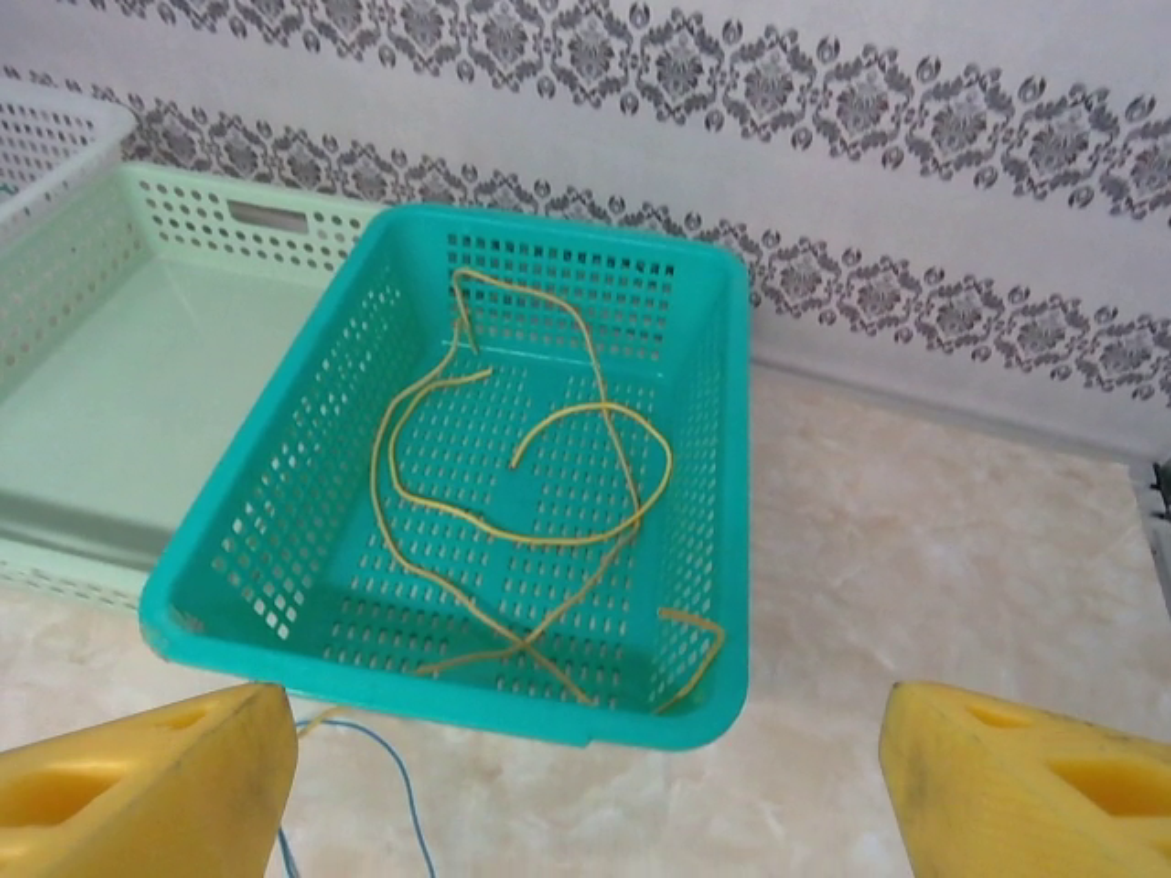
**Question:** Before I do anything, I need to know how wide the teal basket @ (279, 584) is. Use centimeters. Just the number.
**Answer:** 26.1

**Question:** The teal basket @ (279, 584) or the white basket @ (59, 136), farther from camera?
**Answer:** white basket

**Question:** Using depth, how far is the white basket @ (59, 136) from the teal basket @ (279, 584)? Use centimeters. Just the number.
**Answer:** 48.3

